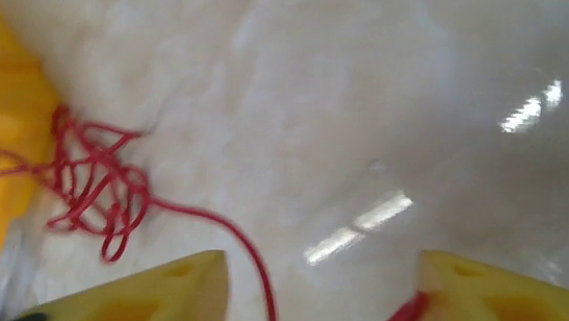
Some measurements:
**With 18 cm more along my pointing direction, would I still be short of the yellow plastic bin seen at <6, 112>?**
no

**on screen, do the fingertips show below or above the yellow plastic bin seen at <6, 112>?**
below

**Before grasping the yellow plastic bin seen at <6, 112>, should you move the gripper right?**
no

